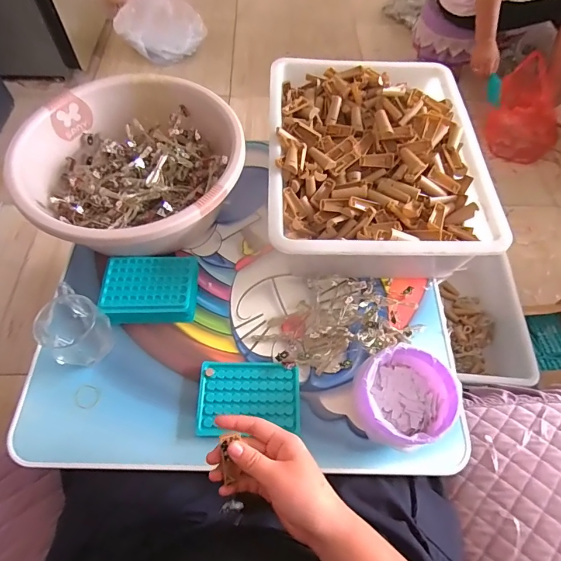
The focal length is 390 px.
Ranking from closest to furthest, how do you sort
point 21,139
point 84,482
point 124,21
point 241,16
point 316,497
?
1. point 316,497
2. point 84,482
3. point 21,139
4. point 124,21
5. point 241,16

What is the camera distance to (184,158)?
605 millimetres

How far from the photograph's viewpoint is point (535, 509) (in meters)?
0.521

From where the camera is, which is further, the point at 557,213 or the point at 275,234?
the point at 557,213

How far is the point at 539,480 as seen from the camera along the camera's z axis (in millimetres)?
543

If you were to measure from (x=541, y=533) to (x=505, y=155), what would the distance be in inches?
53.59

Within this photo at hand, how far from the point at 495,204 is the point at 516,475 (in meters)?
0.380

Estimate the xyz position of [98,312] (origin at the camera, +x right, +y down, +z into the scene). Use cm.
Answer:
(-24.8, 4.4, 53.4)

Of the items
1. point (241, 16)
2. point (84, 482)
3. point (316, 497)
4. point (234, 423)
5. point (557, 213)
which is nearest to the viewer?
point (316, 497)

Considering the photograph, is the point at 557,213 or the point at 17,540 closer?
the point at 17,540

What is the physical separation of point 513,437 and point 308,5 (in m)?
2.217

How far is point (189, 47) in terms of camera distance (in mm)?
1789

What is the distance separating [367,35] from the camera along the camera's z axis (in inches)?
75.71

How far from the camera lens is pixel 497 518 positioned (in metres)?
0.526

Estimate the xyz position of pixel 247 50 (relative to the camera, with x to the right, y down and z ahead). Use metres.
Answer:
(-0.153, -1.065, 1.816)

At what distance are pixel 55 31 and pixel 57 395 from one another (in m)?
1.613

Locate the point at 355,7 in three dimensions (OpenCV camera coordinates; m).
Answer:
(0.384, -1.409, 2.022)

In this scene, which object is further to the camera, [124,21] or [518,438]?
[124,21]

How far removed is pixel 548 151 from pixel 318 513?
1.621 m

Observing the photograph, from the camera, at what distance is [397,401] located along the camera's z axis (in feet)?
1.605

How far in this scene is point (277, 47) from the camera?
6.109ft

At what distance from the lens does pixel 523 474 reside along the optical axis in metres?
0.549

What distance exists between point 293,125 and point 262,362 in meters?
0.363
